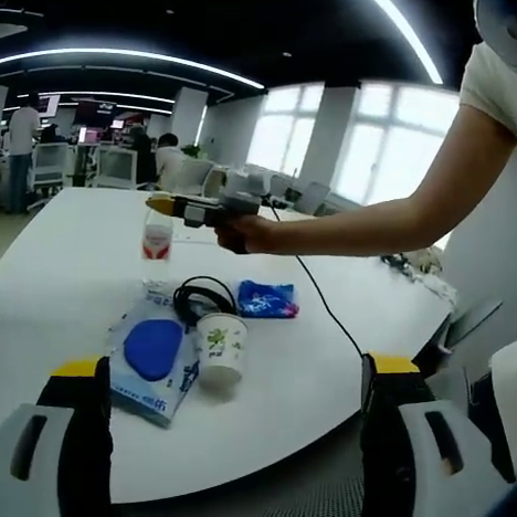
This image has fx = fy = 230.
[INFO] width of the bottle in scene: 2.0 inches
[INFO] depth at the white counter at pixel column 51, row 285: 13.3 inches
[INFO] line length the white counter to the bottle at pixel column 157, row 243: 8.8 inches
